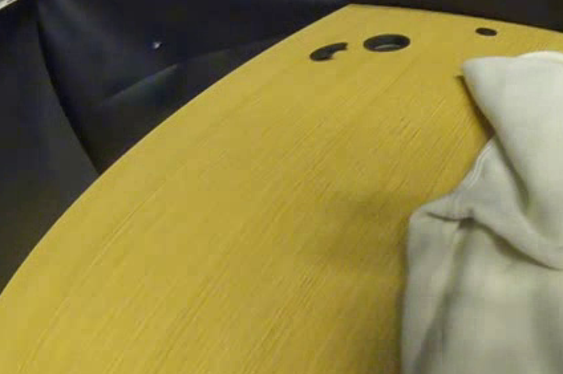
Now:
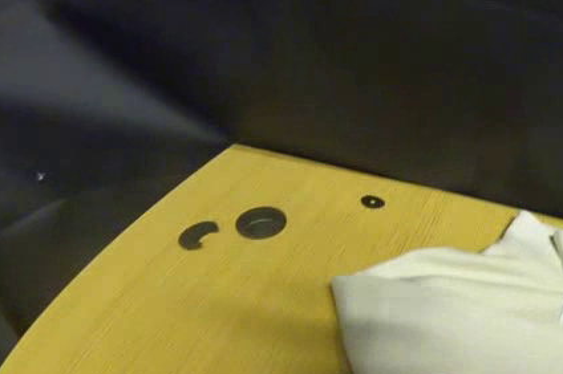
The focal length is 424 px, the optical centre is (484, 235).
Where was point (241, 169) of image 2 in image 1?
[360, 16]
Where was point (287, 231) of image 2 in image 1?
[411, 46]
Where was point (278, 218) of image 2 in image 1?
[401, 40]
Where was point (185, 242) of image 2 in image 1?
[315, 56]
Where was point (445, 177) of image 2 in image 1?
[554, 14]
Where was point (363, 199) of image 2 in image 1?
[477, 30]
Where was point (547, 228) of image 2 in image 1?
out of view
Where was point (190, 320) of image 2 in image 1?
[325, 107]
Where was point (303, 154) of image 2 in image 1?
[421, 4]
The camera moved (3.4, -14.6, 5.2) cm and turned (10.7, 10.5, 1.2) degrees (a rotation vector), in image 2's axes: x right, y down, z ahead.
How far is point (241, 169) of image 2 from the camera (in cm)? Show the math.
In image 1: (360, 16)
Lens distortion: too large to triangulate
Depth by eye ≈ 46.1 cm
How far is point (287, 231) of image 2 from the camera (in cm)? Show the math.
In image 1: (411, 46)
Lens distortion: too large to triangulate
Depth by eye ≈ 39.8 cm
